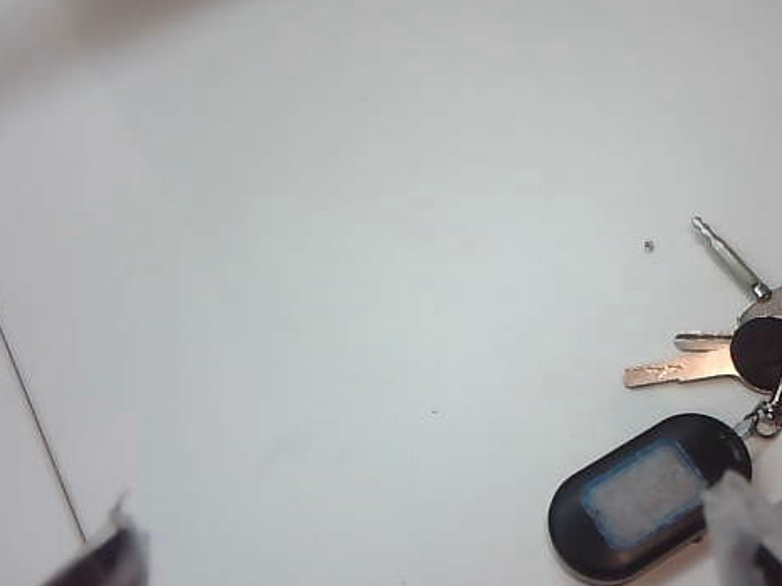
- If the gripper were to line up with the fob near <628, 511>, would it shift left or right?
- I'd say right.
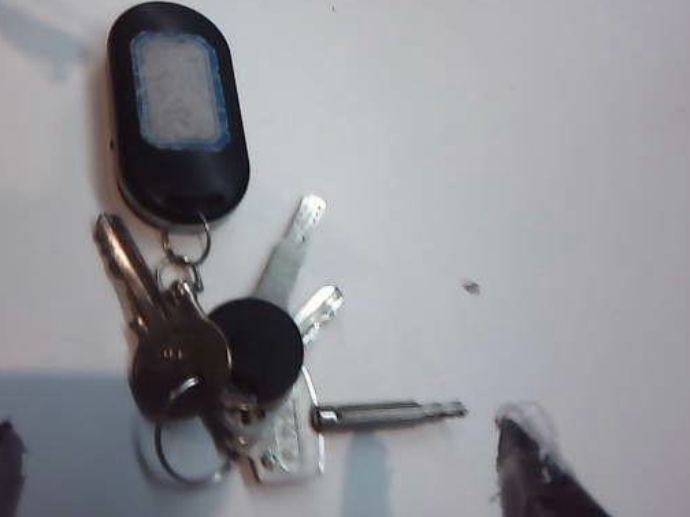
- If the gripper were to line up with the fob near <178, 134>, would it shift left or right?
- I'd say left.
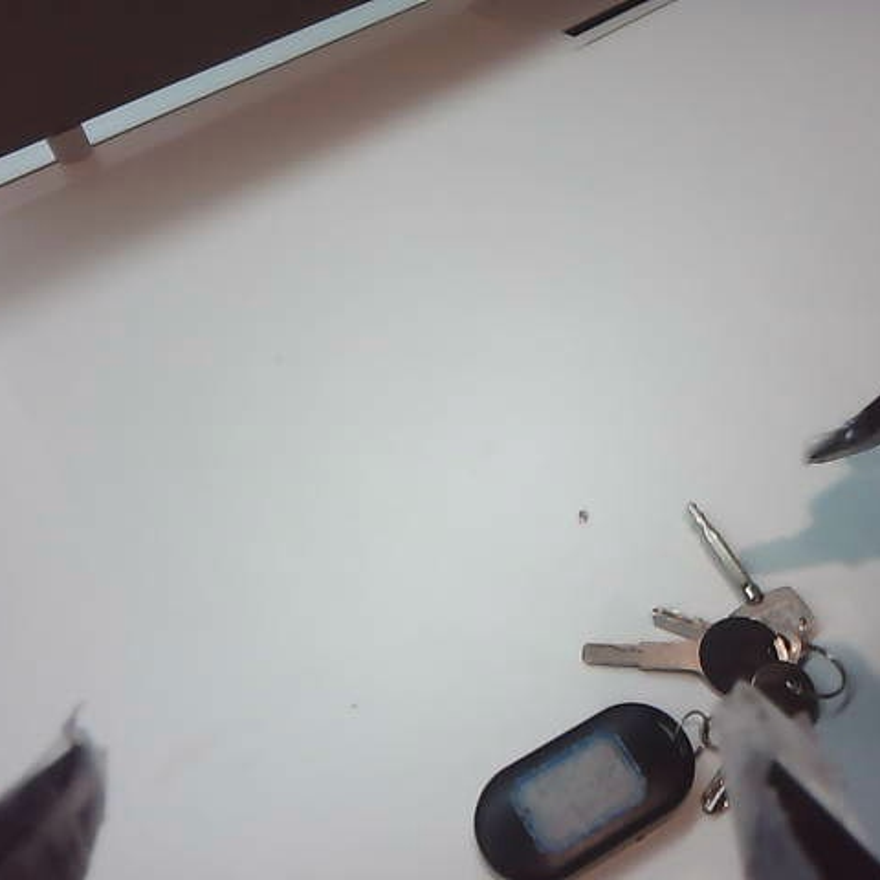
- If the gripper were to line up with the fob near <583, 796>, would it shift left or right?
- I'd say right.
